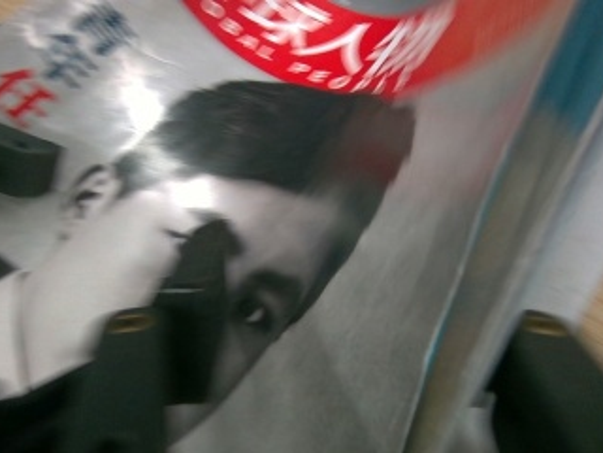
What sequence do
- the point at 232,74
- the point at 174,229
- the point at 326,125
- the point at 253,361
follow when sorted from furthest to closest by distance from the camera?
the point at 232,74 → the point at 326,125 → the point at 174,229 → the point at 253,361

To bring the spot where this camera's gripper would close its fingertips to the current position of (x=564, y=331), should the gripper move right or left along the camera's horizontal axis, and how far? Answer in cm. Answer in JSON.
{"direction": "right", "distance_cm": 4.2}

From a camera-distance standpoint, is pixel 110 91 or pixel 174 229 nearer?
pixel 174 229

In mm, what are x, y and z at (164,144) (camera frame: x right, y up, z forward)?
(-54, 32, 157)

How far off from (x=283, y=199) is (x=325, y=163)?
0.060ft

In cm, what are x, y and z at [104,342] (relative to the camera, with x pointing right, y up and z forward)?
(-3.0, -1.8, 6.0)

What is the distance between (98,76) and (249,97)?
0.06 metres

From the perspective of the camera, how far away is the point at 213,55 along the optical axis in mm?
161

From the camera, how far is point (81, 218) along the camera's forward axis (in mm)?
137

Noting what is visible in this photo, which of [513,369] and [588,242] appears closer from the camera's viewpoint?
[513,369]

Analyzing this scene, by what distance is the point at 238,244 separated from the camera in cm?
11.0

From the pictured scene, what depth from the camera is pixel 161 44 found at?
15.9cm

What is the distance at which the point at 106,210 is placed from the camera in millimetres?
137

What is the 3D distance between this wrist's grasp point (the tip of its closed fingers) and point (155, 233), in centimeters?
4.5

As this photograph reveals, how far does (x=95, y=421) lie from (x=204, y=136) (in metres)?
0.12

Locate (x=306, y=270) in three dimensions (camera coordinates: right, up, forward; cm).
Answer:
(0.1, -1.1, 10.3)

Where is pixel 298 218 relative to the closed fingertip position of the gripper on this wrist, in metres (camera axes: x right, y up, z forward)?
(-0.002, 0.011, 0.002)

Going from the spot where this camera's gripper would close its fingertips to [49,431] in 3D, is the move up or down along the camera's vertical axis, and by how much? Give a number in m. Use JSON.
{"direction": "down", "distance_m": 0.021}

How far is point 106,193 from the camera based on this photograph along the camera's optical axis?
142 mm

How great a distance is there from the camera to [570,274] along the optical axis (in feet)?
0.42

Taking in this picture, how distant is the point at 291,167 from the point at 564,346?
8.6 cm

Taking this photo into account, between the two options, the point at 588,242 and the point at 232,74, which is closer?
the point at 588,242

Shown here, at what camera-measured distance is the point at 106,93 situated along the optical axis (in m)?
0.16

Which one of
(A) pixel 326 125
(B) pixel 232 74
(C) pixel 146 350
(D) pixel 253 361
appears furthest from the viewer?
(B) pixel 232 74

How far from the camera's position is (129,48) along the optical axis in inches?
6.15

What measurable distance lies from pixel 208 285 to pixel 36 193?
10.9 centimetres

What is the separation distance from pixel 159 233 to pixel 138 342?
0.06m
